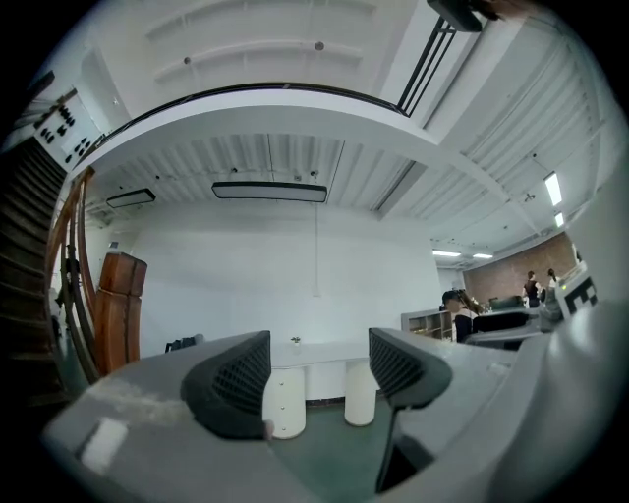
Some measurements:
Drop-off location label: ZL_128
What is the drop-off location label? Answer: ZL_128
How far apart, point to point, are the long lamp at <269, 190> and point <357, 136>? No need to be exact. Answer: 0.9 meters
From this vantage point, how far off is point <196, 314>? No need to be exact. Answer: 1.3 meters
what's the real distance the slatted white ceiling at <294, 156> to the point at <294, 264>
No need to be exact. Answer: 1.1 meters
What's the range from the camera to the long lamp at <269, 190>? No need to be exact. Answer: 1.3 meters
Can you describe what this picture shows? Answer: A fisheye view past two dark gripper fingers shows a white indoor space with a white desk, a wooden staircase railing on the left, an upper level above, and a few people on the right.
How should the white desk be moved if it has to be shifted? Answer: Clear its top, then lift with two people.
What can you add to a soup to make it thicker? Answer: A cornstarch slurry.
